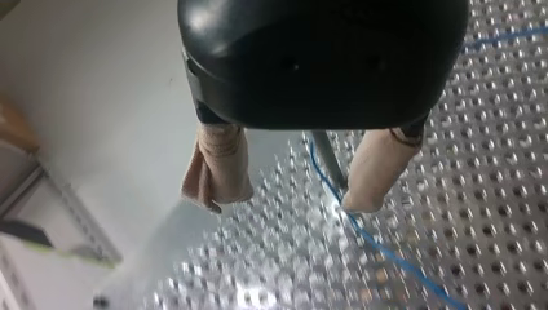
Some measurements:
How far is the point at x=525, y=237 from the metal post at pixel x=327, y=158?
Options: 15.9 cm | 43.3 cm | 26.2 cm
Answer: 15.9 cm
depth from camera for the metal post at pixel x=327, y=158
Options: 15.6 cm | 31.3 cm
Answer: 31.3 cm
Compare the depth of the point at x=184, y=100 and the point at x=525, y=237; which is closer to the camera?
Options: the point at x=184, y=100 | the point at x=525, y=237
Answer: the point at x=525, y=237
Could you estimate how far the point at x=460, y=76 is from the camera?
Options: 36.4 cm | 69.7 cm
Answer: 36.4 cm
